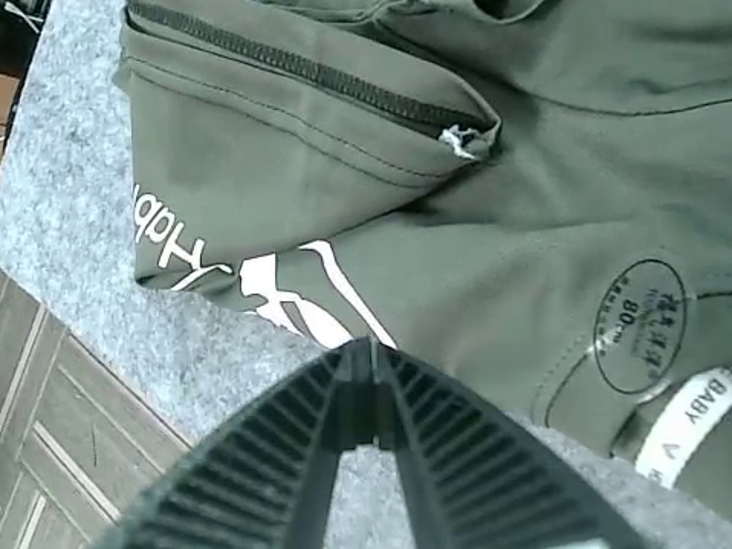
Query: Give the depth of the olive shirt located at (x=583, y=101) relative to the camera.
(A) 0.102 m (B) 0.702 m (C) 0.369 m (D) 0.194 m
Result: D
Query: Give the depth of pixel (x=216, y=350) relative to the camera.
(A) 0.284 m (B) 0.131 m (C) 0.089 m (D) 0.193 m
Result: A
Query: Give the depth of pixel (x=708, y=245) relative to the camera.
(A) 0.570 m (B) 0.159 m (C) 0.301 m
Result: B
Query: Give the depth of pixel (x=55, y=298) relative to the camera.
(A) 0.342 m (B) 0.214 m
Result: A
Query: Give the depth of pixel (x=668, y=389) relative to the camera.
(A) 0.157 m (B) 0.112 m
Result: A
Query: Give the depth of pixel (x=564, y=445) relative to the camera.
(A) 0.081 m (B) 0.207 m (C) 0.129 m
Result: B
